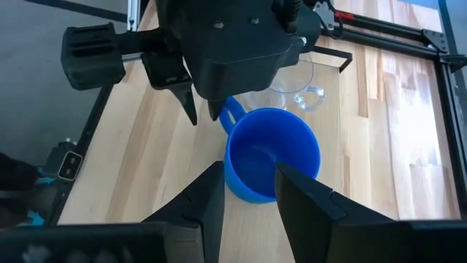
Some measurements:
In this picture, the blue mug is left of the gripper or right?
My answer: right.
how far sideways is the handle at pixel x=232, y=107 from the tool tip
In cm, please.
Looks like 1 cm to the left.
Quick check: fingertips to the handle at pixel x=232, y=107, along the approach axis, how far (cm)?
About 14 cm along the axis.
By how much should the gripper move forward to bring its tips level with the blue mug (cm)?
Around 17 cm forward.
